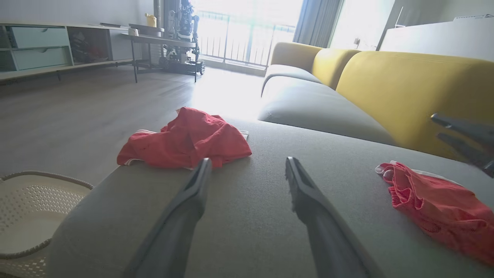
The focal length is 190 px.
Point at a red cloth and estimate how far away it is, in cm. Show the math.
Location: (198, 136)
Edges: (183, 107), (184, 167)
Apparent size = √((184 − 183)² + (167 − 107)²) = 60 px
True size ≈ 11.1 cm
Depth = focal length × true size / apparent size = 190 × 11.1 / 60 = 35.1 cm
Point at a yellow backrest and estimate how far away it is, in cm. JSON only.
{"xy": [403, 86], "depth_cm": 81.1}
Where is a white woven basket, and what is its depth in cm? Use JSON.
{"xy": [40, 195], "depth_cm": 58.1}
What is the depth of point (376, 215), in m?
0.285
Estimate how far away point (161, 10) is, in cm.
285.2
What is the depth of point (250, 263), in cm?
21.7
